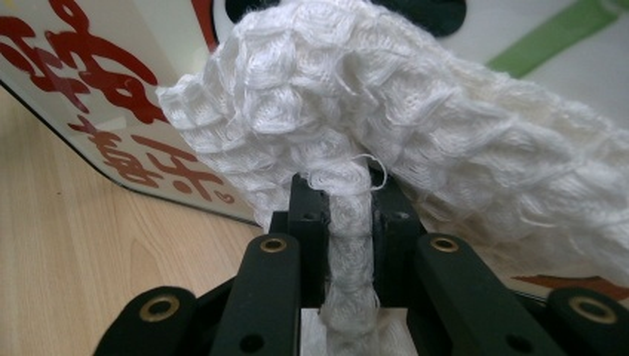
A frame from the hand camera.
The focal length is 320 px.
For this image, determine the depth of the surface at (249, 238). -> Roughly 18.9 cm.
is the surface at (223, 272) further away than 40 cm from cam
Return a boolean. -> False
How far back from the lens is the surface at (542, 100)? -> Roughly 6.9 cm.
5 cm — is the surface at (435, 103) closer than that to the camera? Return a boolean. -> False
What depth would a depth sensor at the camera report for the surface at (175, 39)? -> Roughly 9.5 cm.
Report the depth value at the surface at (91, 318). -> Roughly 20.5 cm.
